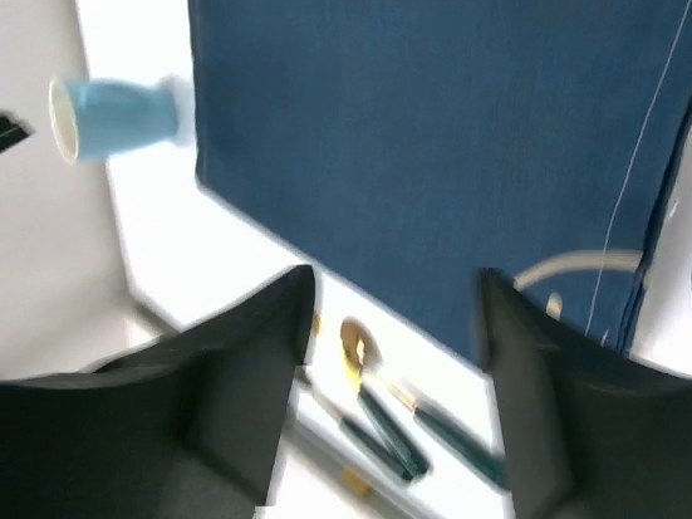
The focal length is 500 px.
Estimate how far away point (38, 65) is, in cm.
68.6
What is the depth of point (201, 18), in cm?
46.0
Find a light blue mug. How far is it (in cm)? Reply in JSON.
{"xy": [102, 117], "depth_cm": 48.2}
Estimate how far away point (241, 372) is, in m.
0.092
